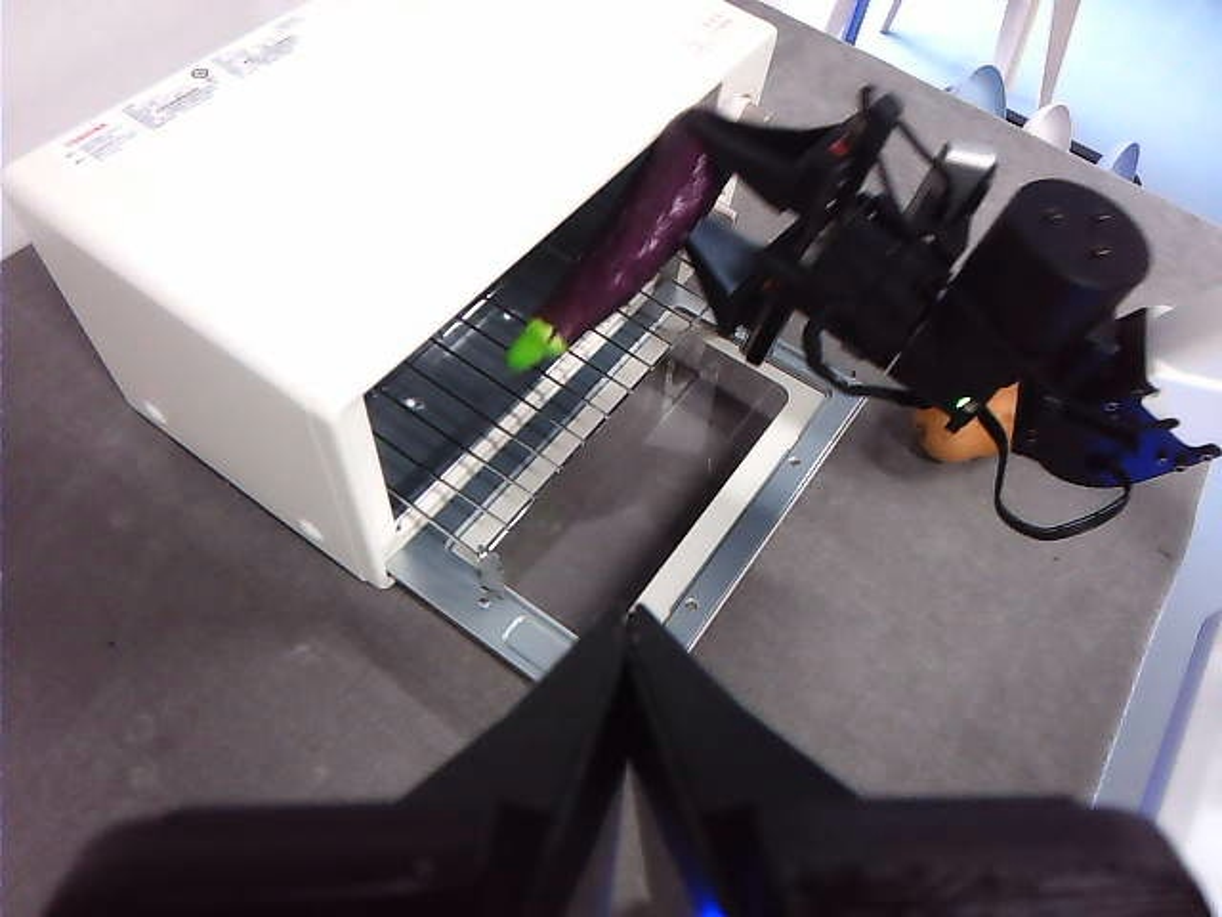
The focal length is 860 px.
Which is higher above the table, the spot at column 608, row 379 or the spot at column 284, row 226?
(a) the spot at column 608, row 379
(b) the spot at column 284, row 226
b
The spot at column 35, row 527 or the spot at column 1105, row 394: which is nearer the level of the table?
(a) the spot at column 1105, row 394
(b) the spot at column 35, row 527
b
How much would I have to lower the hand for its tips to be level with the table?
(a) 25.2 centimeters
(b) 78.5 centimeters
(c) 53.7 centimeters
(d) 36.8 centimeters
d
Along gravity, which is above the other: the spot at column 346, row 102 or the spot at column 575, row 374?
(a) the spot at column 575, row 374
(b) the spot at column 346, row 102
b
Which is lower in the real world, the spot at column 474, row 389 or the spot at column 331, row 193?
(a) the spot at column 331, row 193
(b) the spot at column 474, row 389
b
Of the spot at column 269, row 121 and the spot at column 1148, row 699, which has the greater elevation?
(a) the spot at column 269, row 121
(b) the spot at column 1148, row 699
a
